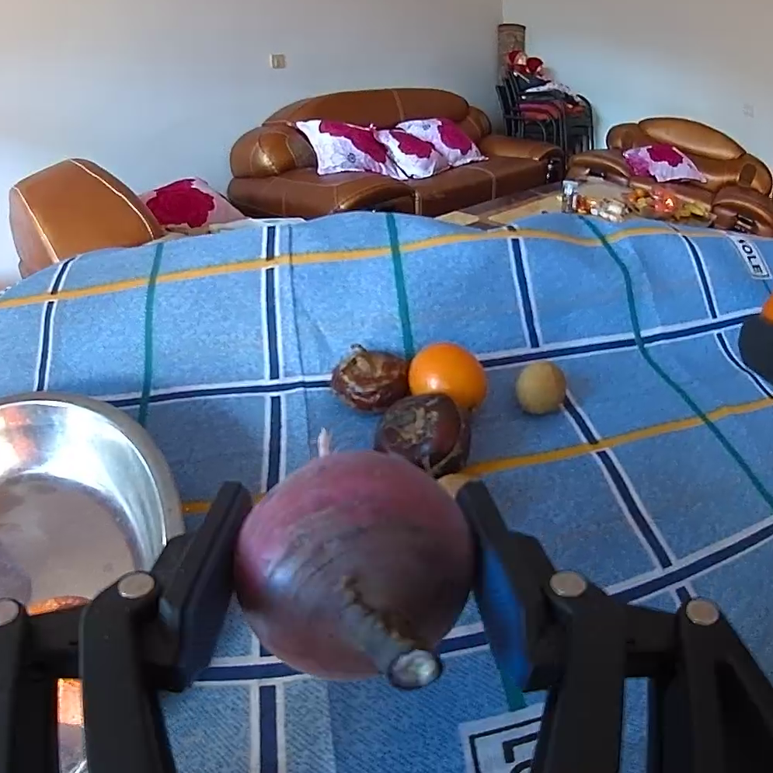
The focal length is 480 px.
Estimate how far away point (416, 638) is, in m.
0.069
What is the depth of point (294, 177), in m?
2.146
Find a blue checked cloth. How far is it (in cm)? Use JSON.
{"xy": [600, 309], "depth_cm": 27.9}
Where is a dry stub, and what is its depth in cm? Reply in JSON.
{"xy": [414, 667], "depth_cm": 6.2}
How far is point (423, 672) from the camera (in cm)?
6.1
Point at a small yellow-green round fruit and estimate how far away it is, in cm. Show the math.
Pixel: (541, 387)
Opposite edges: (539, 361), (542, 416)
Apparent span = sqrt((542 - 539)^2 + (416 - 361)^2) = 55 px
Physical span ≈ 2.8 cm
Distance = focal length * physical span / apparent span = 480 * 2.8 / 55 = 24.4 cm
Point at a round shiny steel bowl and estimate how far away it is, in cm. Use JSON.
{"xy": [1, 511], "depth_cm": 19.1}
